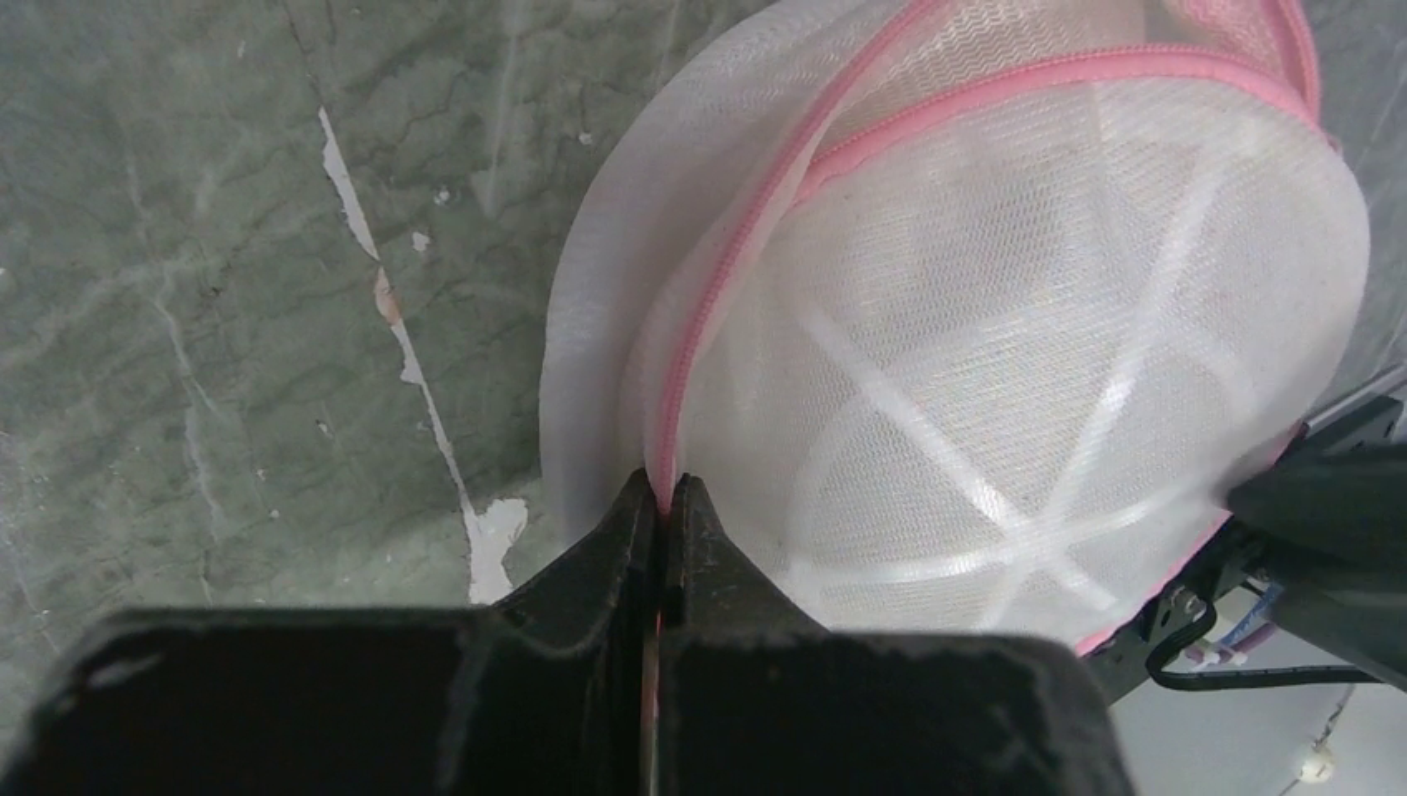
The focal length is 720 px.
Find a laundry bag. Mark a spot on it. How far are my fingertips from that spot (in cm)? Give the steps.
Where the fingertips would meet: pixel (672, 486), depth ≈ 14.9 cm
Laundry bag: pixel (959, 286), depth ≈ 11.5 cm
Ahead = object depth - fingertip depth = 11.5 - 14.9 = -3.4 cm
Right of the fingertips ≈ 4.8 cm
Down from the fingertips ≈ -3.6 cm
Straight-line distance = √(ahead² + right² + down²) = √((-3.4)² + 4.8² + (-3.6)²) = 6.9 cm
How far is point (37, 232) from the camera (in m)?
0.104
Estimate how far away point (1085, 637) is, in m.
0.151
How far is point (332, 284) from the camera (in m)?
0.125
